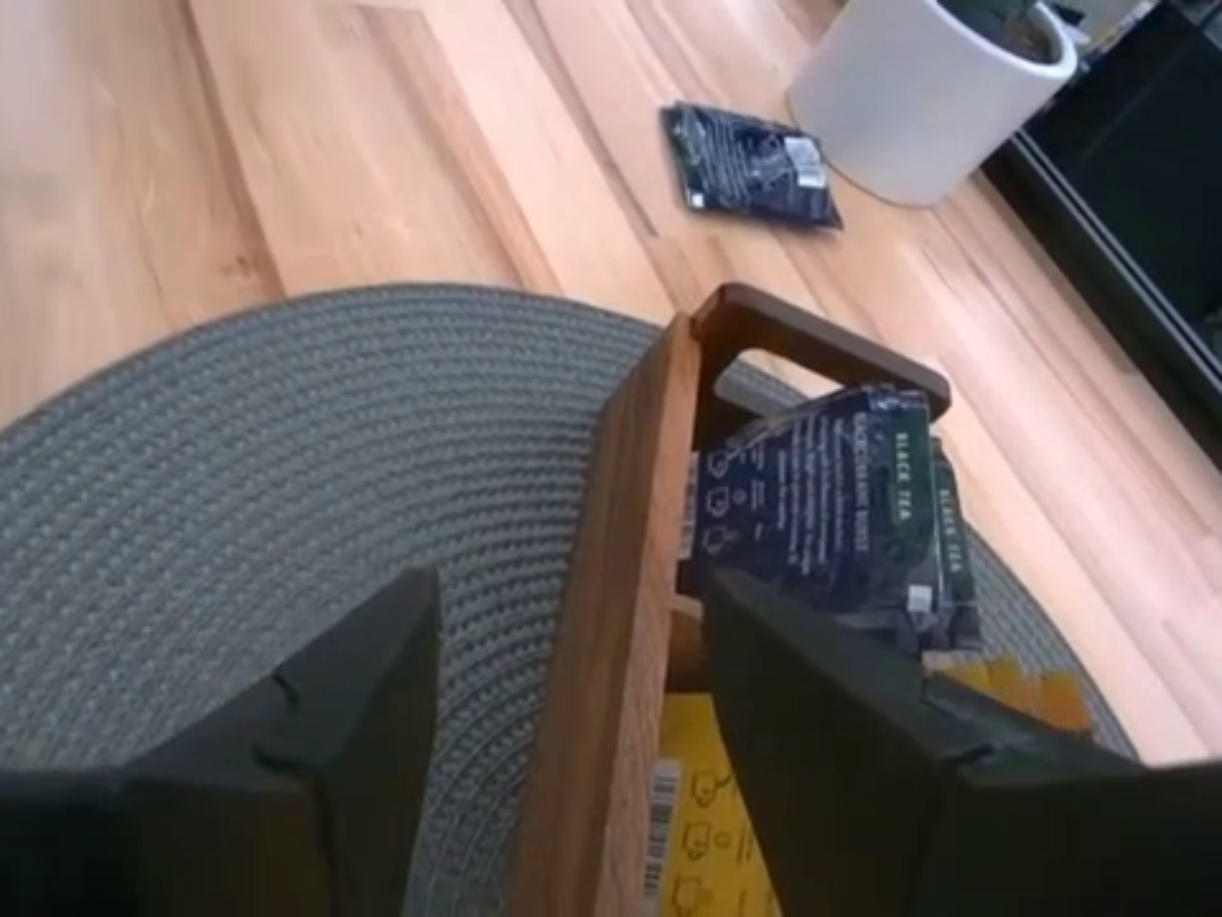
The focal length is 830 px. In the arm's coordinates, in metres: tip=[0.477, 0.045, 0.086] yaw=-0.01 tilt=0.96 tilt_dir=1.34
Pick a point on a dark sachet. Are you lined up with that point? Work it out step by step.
Dark sachet: pixel (828, 497)
Spot straight below the gripper: (420, 764)
Error right in the image: about 0.075 m
Error up in the image: about 0.050 m
Image right, in the arm's axes = (cos(yaw), sin(yaw)) = (cos(-0.01), sin(-0.01)) = (1.000, -0.010)
Image up, in the arm's axes = (-sin(yaw), cos(yaw)) = (0.010, 1.000)
Move = error right * image right + error up * image up = 0.075 * (1.000, -0.010) + 0.050 * (0.010, 1.000) = (0.075, 0.049) m
New position = tip + move = (0.477, 0.045) + (0.075, 0.049) = (0.552, 0.094) m
Length of the move = sqrt(0.075^2 + 0.049^2) = 0.090 m
Lined up (within 0.02 m)? 0.090 >= 0.02, so no
